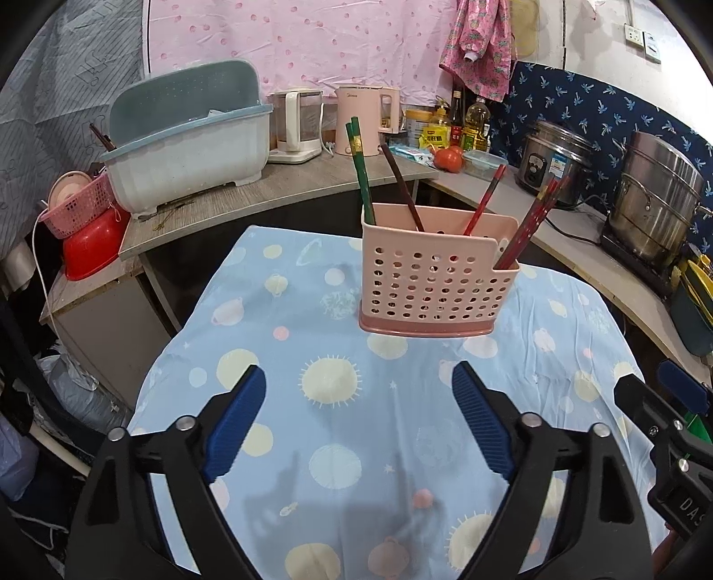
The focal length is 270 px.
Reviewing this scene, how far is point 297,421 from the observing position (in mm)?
250

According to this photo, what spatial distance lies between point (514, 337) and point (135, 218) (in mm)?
774

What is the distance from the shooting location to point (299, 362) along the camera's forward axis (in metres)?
0.303

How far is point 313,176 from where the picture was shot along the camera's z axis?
0.619 meters

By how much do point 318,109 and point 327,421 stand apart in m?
0.790

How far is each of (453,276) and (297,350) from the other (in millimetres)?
197

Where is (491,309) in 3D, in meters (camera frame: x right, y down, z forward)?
(0.169, 0.024, 0.317)

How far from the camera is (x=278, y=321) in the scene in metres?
0.346

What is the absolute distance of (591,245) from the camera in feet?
1.727

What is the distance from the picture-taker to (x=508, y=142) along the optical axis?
39.76 inches

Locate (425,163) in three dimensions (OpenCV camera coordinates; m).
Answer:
(0.217, -0.401, 0.788)

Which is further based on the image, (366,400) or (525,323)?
(525,323)

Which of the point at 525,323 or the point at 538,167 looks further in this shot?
the point at 538,167

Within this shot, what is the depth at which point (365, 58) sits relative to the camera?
0.721m

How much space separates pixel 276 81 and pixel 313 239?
1.899ft

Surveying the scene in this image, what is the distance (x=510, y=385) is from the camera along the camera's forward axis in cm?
27.9

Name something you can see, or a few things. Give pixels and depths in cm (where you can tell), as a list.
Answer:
- blue patterned cloth (338, 428): 24.8 cm
- blue dish rack (187, 147): 42.2 cm
- rice cooker (552, 163): 62.1 cm
- steel steamer pot (654, 196)
- pink perforated utensil holder (434, 277): 28.2 cm

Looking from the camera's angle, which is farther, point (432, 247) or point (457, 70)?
point (457, 70)
